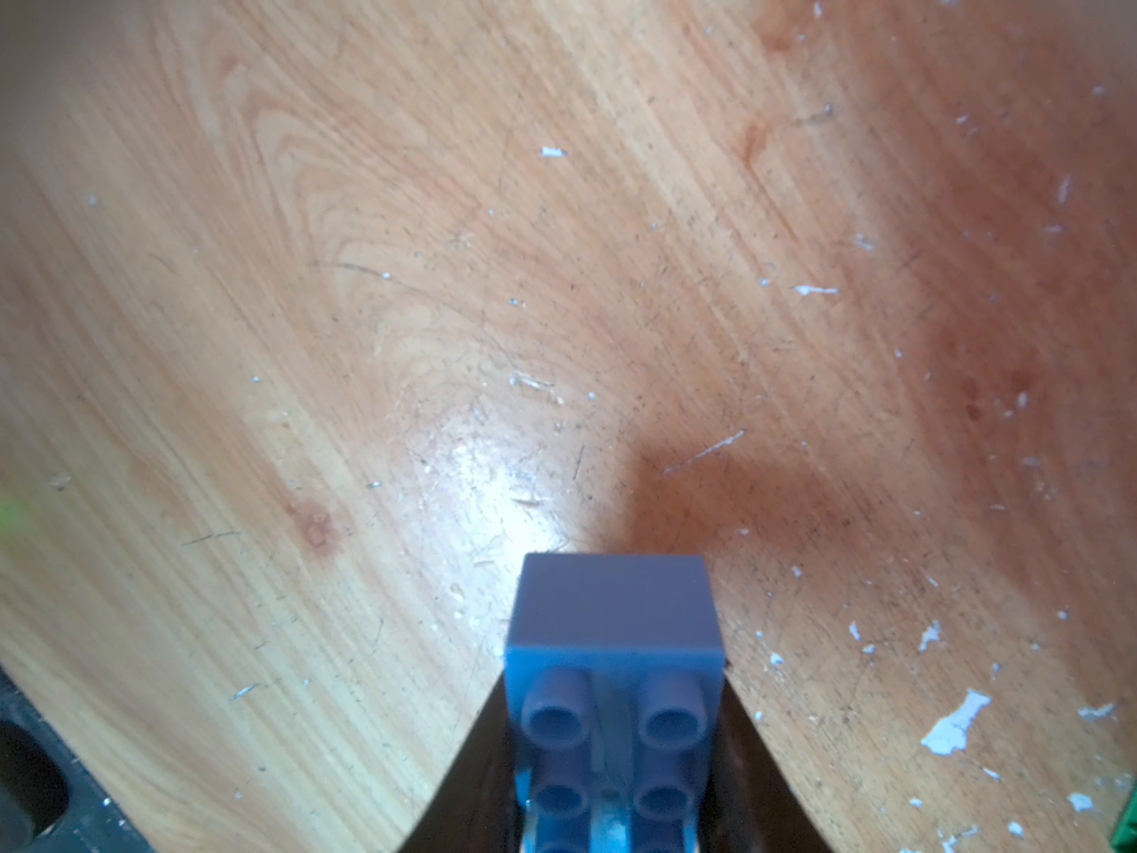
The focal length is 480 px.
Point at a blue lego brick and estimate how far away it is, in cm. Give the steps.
Position in the image: (614, 659)
Edge pixels: (507, 703), (719, 703)
Size in pixels = 719 − 507 = 212 px
Real size ≈ 3.3 cm
Distance from the camera = focal length × real size / size in pixels = 480 × 3.3 / 212 = 7.5 cm
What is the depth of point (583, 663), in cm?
7.2
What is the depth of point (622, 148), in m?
0.106
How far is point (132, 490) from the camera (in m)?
0.131
